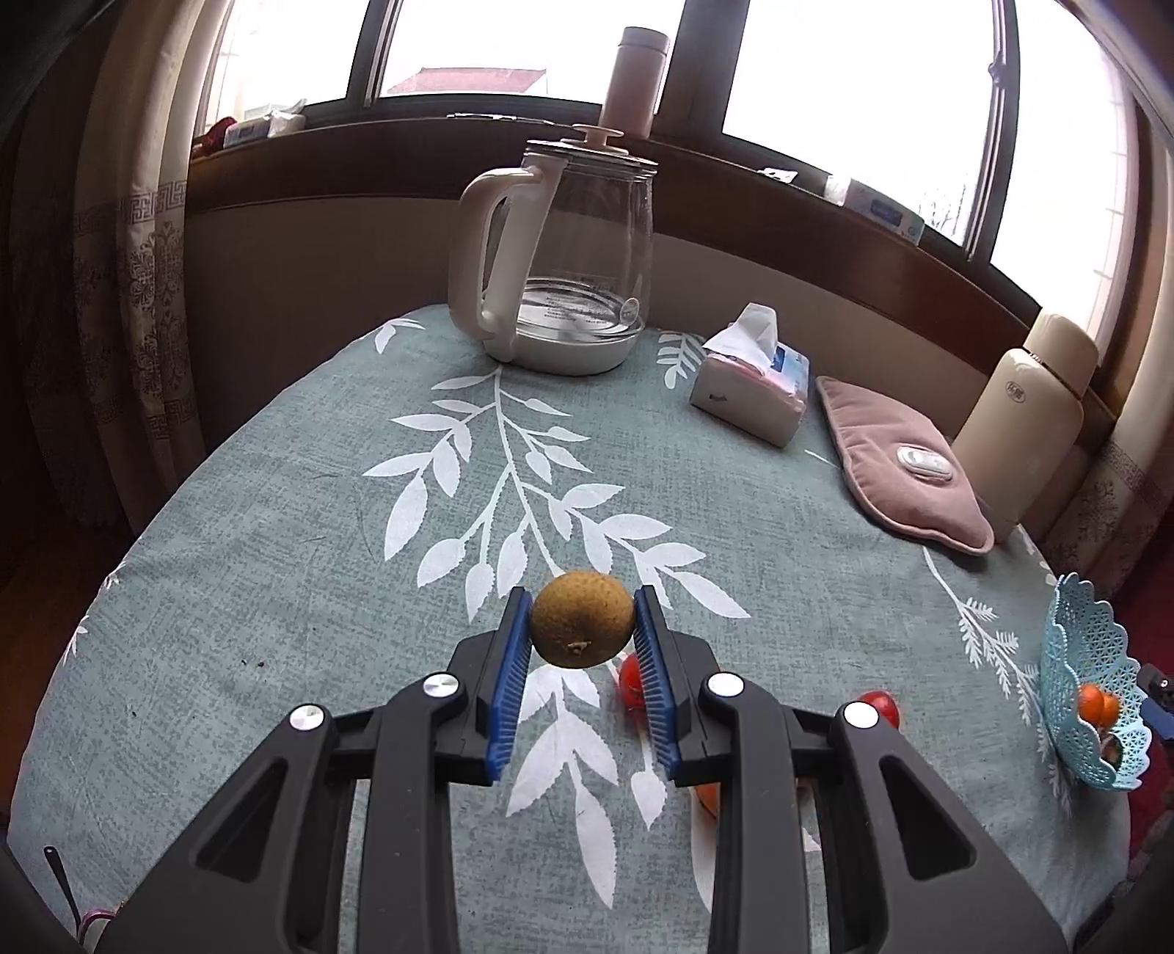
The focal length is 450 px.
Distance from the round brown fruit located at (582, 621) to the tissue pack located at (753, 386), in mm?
Best guess: 282mm.

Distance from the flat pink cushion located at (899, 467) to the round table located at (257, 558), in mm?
Best guess: 441mm.

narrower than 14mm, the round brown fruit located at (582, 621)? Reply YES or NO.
NO.

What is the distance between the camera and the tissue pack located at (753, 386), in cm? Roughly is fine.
Approximately 33cm.

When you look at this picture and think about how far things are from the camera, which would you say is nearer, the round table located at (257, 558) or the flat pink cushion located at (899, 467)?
I'd say the round table.

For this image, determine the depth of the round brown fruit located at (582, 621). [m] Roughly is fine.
Its depth is about 0.11m.

